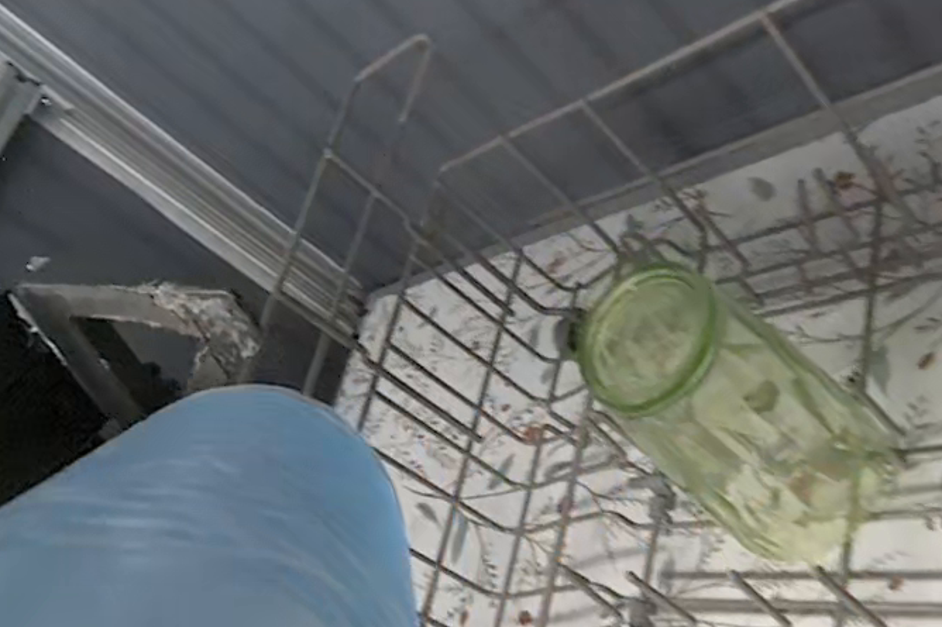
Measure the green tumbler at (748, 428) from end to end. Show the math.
Physical size ≈ 15.4 cm
Edges: (592, 302), (863, 520)
Apparent size = √((863 − 592)² + (520 − 302)²) = 348 px
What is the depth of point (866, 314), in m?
0.52
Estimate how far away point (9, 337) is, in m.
0.26
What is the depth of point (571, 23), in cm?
65.2
